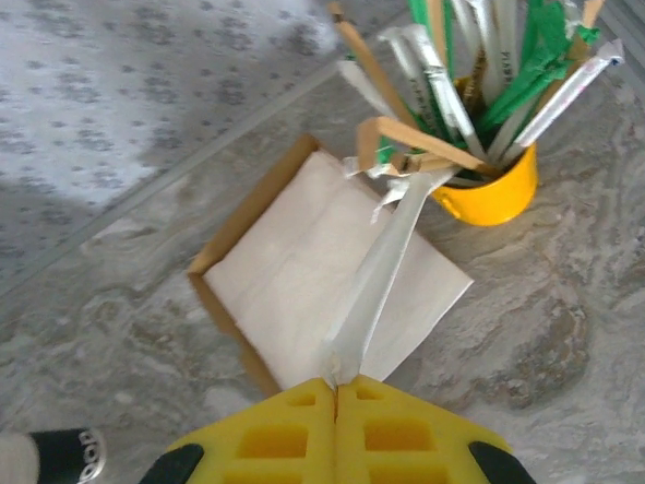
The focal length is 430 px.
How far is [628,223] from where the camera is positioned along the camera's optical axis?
35.7 centimetres

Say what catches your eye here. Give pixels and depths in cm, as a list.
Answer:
- yellow pot (488, 197): 32.4 cm
- white wrapped stick (379, 273): 12.9 cm

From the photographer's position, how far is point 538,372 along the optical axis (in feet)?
1.192

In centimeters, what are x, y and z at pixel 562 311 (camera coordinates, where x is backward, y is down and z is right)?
(-36.5, 6.1, 20.9)

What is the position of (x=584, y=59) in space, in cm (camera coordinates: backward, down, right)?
(-20.8, -9.2, 13.2)

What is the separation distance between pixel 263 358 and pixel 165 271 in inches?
8.48

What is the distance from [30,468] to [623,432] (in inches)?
22.72

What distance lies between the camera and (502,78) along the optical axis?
291mm

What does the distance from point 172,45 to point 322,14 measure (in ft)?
0.570

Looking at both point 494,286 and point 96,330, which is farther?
point 96,330

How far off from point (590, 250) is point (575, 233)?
0.064 feet

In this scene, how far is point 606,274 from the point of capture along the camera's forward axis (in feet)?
1.168

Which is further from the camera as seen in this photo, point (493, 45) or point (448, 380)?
point (448, 380)

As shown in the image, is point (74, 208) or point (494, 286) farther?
point (74, 208)

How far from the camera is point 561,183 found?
1.270 ft

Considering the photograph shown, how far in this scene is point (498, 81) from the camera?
293 millimetres

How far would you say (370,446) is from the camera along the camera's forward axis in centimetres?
7.1

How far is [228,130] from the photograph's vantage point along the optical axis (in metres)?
0.594
